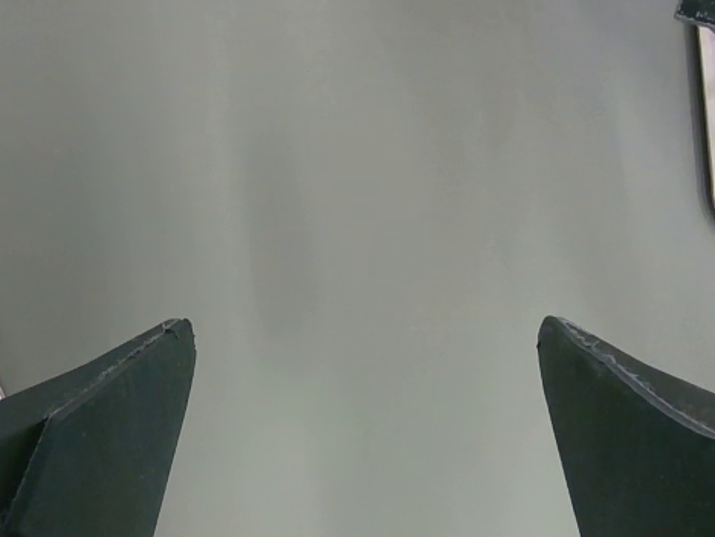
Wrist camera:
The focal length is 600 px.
Tell me the distance from the viewpoint to the point at (152, 233). [millimeters] -> 313mm
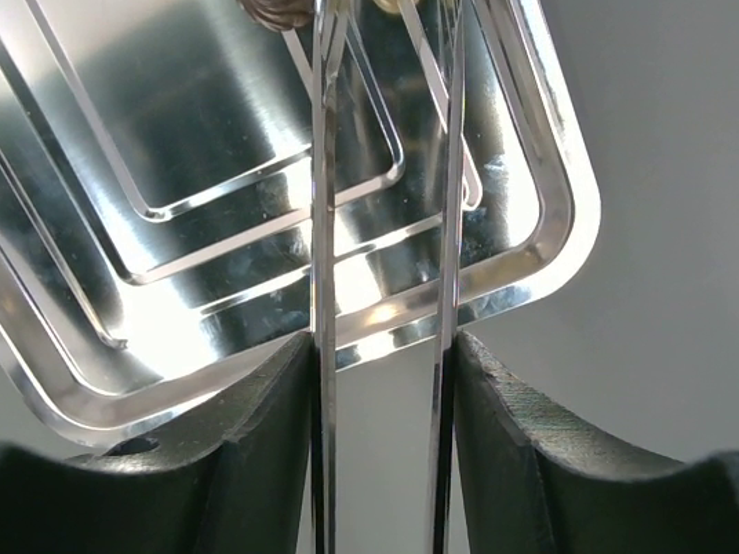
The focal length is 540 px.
Tell me the distance from the viewpoint to the point at (155, 298). [millimeters] -> 237mm
